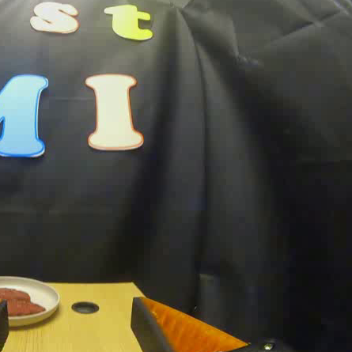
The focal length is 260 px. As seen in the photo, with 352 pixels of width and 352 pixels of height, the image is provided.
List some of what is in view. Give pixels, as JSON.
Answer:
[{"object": "white bowl", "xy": [9, 298]}]

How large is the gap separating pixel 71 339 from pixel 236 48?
41.11 inches

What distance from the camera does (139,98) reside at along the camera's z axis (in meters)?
0.804

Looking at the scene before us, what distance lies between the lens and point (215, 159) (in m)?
0.818

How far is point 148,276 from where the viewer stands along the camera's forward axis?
2.414 feet

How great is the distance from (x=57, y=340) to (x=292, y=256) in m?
0.642

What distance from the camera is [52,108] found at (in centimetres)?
67.0

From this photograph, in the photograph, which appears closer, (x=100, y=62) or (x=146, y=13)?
(x=100, y=62)

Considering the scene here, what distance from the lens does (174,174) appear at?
79.7 cm

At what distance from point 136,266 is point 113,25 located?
0.993 metres

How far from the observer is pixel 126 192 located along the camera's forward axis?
2.403 feet

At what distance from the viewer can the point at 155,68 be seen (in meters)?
0.861

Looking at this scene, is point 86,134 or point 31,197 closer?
point 31,197

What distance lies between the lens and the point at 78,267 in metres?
0.637

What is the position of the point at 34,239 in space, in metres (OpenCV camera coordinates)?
(-0.367, 0.193, 0.591)

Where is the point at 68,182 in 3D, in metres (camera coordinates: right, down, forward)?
(-0.289, 0.020, 0.658)

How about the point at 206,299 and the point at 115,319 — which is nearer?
the point at 115,319

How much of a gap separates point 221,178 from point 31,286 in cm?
62.2
